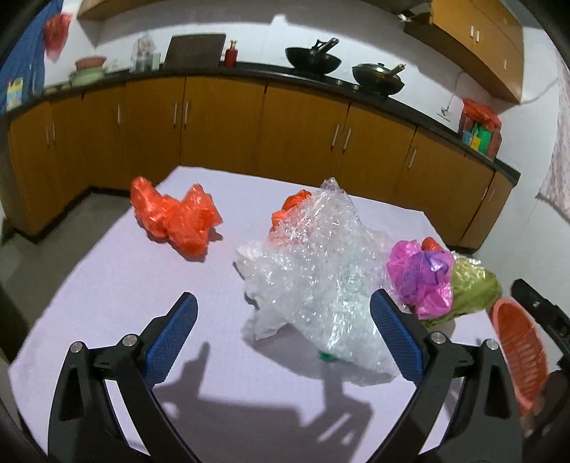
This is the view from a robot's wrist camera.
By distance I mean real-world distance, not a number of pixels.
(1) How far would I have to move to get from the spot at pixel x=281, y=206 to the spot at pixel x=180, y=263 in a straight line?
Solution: about 7.8 inches
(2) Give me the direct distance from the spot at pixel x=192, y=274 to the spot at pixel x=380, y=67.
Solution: about 50.9 inches
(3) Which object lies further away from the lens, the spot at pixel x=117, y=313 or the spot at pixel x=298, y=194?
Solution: the spot at pixel x=298, y=194
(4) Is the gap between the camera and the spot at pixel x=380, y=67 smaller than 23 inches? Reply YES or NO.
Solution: NO
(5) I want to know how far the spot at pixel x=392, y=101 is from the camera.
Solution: about 48.9 inches
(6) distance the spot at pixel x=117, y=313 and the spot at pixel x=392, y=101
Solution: about 69.4 inches
